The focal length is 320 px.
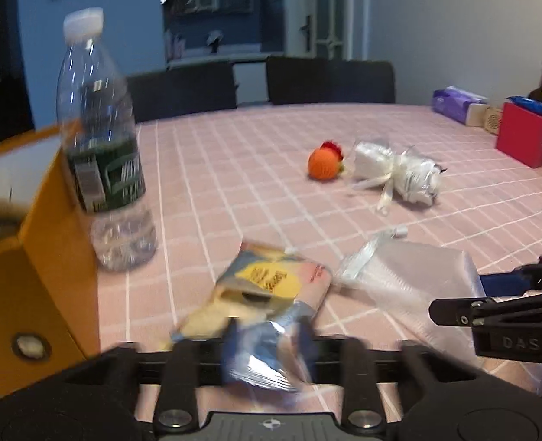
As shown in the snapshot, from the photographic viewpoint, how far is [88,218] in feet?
0.794

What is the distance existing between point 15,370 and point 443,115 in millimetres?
1052

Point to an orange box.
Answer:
(5, 261)

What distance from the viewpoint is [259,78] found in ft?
6.721

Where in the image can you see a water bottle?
(105, 144)

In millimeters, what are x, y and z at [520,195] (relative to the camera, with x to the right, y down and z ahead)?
(415, -51, 418)

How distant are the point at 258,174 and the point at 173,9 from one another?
2.270 meters

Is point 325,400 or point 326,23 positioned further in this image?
point 326,23

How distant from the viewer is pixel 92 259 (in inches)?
10.73

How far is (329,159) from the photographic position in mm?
410

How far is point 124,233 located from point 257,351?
0.533 feet

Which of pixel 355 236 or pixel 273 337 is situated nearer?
pixel 273 337

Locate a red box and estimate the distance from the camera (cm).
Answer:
(525, 135), 53.1 cm

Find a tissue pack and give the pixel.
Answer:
(460, 105)

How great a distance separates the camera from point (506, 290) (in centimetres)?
18.6

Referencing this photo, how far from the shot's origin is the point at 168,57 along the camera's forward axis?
2115mm

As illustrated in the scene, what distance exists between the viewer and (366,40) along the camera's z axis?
4.050ft

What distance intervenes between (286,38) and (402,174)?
197.4 centimetres

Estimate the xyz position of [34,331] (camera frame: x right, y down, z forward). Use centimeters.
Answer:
(-13.7, 6.0, 14.1)

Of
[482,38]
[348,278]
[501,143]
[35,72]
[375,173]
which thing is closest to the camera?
[348,278]

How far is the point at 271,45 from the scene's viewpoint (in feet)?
7.285
